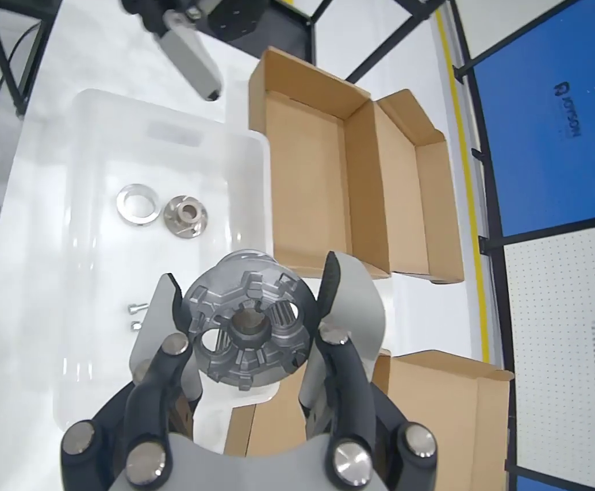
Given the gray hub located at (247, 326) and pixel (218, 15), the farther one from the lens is pixel (218, 15).
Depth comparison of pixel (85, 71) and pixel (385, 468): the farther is pixel (85, 71).
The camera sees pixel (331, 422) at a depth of 7.0 cm.
